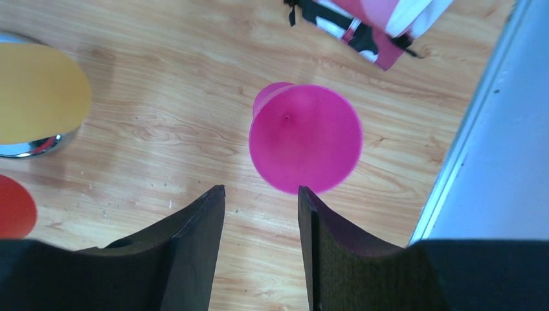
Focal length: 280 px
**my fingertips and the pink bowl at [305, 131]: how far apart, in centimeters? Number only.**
7.3

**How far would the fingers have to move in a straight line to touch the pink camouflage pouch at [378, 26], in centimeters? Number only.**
22.8

